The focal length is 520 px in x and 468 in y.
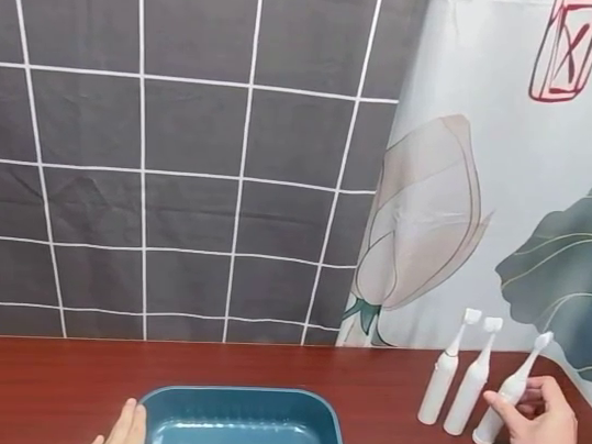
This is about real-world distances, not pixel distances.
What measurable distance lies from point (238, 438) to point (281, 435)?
5.5cm

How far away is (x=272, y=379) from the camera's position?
0.760 metres

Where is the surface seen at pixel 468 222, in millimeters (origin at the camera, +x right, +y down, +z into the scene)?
(235, 2, 733)

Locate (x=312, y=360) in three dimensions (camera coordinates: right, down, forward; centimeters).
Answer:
(2.5, 24.4, 80.2)

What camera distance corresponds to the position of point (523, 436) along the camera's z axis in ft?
1.855

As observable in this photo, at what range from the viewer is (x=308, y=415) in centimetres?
62.0

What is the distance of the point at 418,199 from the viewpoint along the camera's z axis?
70.6 cm

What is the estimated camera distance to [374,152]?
0.671 meters

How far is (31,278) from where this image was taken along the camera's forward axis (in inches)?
27.40

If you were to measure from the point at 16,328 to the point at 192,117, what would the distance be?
44.8 centimetres

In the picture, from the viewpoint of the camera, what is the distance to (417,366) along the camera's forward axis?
2.630 feet

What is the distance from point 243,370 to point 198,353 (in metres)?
0.078

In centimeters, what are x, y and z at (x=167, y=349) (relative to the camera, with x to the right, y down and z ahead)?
(-20.3, 22.4, 78.1)

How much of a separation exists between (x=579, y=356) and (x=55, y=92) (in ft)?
2.758

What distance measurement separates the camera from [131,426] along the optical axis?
21.08 inches

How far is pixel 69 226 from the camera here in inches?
26.27

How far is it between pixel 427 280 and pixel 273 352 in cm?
26.9

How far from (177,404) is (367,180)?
1.319 feet
